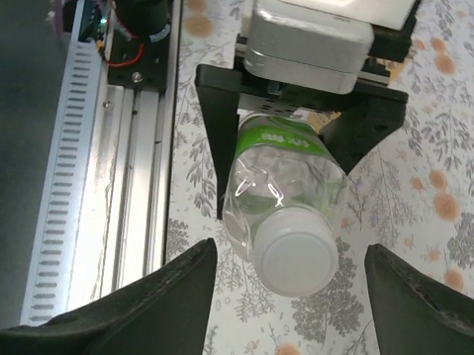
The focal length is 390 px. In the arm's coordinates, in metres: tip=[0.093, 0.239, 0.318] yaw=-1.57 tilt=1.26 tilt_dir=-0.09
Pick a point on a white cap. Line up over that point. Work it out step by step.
White cap: at (295, 251)
Where the gripper would land: (290, 251)
Offset right in the image: about 0.000 m
Offset up in the image: about -0.002 m
Image right, in the arm's axes = (cos(yaw), sin(yaw)) = (cos(-1.57), sin(-1.57)) = (0.001, -1.000)
Image up, in the arm's axes = (-sin(yaw), cos(yaw)) = (1.000, 0.001)
Move = offset right * image right + offset up * image up = 0.000 * (0.001, -1.000) + (-0.002) * (1.000, 0.001) = (-0.002, 0.000) m
Goal = tip + move = (0.093, 0.239) + (-0.002, 0.000) = (0.091, 0.239) m
Length of the move = sqrt((-0.002)^2 + 0.000^2) = 0.002 m
Lined up before moving (within 0.02 m)? 0.002 < 0.02, so yes
